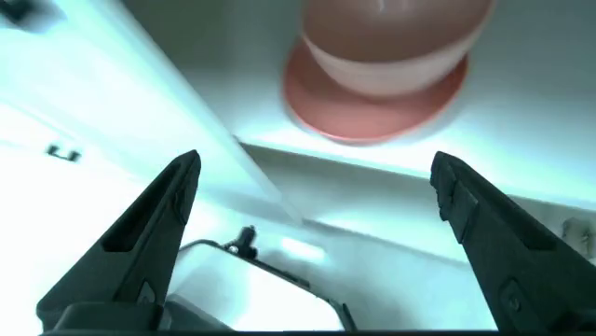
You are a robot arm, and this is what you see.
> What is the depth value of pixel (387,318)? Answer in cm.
55.6 centimeters.
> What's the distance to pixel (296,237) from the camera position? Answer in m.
0.656 meters.
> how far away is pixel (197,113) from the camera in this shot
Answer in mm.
261 millimeters.
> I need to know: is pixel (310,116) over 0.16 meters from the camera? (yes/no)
Yes.
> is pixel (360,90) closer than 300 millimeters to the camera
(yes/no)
Yes.
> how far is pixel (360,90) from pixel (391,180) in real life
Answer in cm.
30.8 centimeters.
